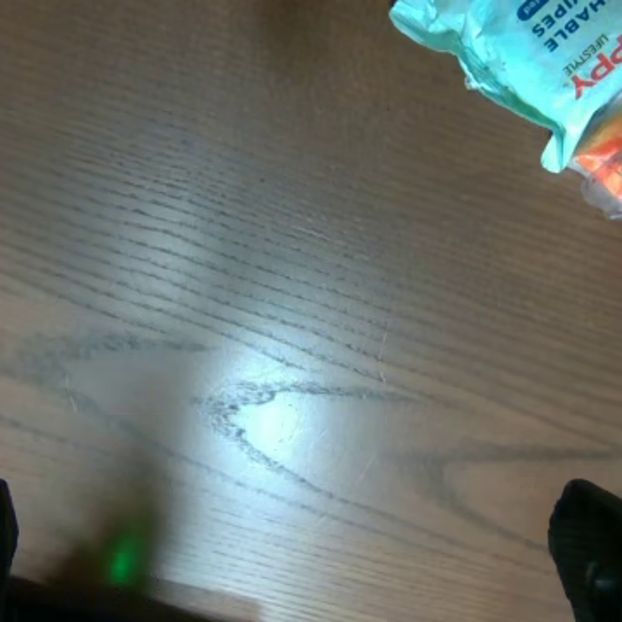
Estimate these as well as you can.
Question: In the wrist view, how should the gripper be shifted to sit in line with the teal pack? Measure in centimetres. Tell me briefly.
Answer: 8.5 cm right and 6.8 cm up, then it's aligned.

Question: What's the forward offset of the teal pack from the fingertips along the tool axis? Measure in centimetres. Tell me briefly.
Answer: 11.9 cm along the approach axis.

